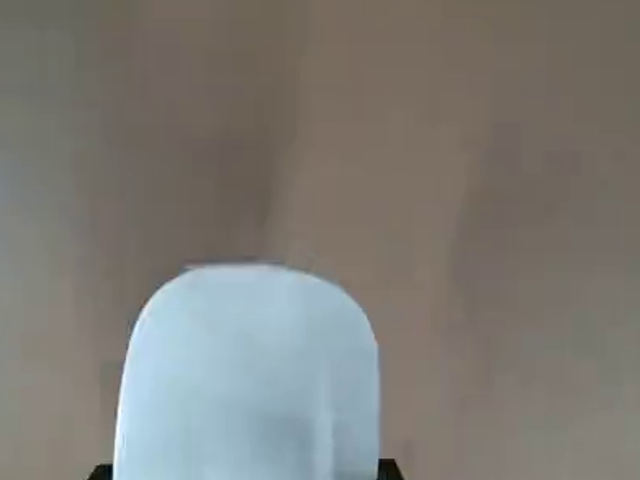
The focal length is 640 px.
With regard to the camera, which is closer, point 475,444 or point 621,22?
point 621,22

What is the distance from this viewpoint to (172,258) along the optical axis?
0.795 ft

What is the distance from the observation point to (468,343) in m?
0.241

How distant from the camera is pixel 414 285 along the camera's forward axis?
23.8 cm

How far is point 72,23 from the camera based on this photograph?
0.749 feet

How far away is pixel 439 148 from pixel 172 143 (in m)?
0.097

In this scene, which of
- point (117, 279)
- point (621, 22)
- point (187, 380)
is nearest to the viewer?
point (187, 380)

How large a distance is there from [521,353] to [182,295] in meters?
0.153

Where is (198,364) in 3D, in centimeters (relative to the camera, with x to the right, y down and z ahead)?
(-2.5, 2.6, 13.1)

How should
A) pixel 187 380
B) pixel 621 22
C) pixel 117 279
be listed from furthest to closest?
pixel 117 279
pixel 621 22
pixel 187 380

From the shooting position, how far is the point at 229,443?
13.0 cm

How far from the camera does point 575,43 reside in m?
0.220

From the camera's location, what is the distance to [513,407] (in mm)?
244

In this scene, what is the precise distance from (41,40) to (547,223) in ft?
0.643

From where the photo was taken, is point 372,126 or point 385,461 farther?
point 372,126

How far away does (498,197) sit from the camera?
231 millimetres

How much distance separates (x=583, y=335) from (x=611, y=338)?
0.010 meters

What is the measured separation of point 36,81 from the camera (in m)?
0.233

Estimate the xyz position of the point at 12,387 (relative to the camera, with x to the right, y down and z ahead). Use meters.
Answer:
(-0.129, 0.062, 0.257)

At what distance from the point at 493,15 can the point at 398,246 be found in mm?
86

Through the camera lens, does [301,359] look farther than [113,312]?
No

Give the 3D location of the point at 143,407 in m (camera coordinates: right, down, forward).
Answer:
(-0.037, 0.035, 0.130)

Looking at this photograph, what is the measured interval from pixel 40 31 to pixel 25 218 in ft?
0.232
